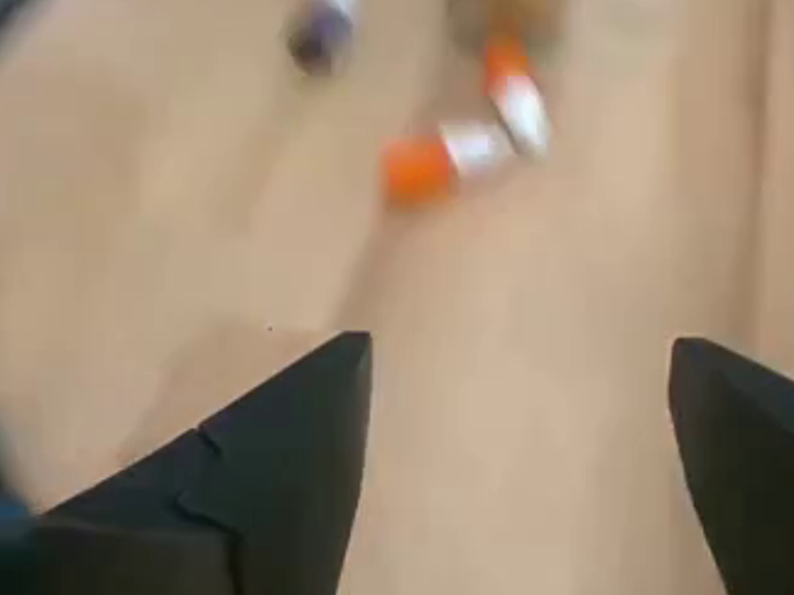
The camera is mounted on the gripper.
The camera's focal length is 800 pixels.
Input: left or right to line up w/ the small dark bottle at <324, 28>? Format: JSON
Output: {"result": "left"}
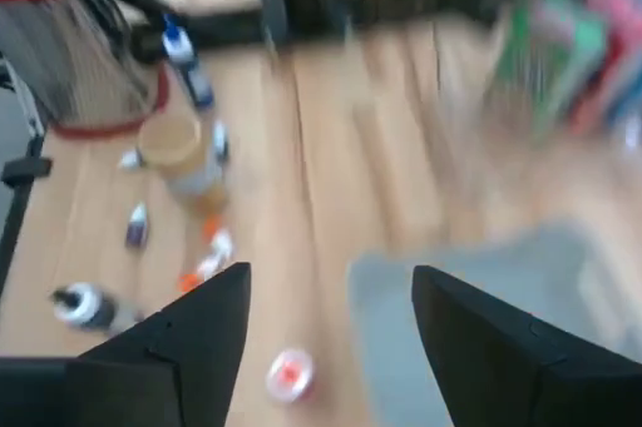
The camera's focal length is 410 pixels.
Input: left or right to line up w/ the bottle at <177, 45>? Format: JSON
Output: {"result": "left"}
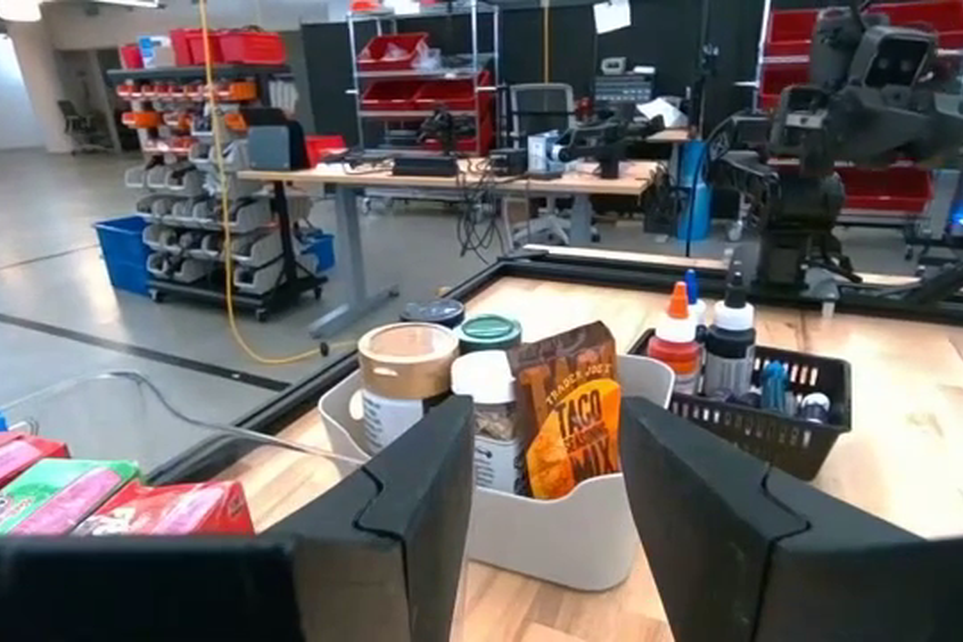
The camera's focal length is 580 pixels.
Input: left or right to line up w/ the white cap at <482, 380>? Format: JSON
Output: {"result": "left"}
